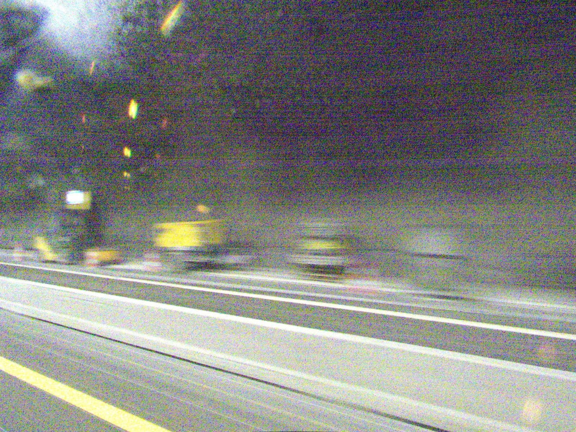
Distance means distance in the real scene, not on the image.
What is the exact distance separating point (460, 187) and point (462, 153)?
2.70 ft

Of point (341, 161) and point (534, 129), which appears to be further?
point (341, 161)

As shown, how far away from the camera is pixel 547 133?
7928mm

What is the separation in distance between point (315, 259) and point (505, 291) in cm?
441

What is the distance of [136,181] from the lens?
640 inches

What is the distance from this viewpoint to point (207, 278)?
33.5 feet

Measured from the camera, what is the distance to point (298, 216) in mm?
11907

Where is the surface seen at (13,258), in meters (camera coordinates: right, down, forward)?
(-12.22, 1.82, 15.94)

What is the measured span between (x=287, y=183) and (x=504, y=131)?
249 inches

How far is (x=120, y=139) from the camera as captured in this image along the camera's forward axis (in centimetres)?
1517

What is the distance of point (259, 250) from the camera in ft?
41.4

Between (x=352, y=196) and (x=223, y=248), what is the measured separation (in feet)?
14.9

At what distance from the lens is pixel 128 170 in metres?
16.2

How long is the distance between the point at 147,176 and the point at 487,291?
13696mm

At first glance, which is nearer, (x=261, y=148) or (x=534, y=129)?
(x=534, y=129)

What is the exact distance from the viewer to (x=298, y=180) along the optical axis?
11719mm

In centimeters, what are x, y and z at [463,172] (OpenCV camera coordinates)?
(452, -107, 906)

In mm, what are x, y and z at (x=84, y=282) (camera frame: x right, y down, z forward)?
(-5374, 1695, 9380)

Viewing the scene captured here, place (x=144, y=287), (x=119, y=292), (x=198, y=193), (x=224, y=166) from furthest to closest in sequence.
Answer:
1. (x=198, y=193)
2. (x=224, y=166)
3. (x=144, y=287)
4. (x=119, y=292)

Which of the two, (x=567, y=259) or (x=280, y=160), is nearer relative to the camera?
(x=567, y=259)

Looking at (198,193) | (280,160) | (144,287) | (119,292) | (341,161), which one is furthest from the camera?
(198,193)

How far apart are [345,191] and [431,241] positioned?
13.4 ft

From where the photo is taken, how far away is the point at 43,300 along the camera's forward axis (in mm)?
5789
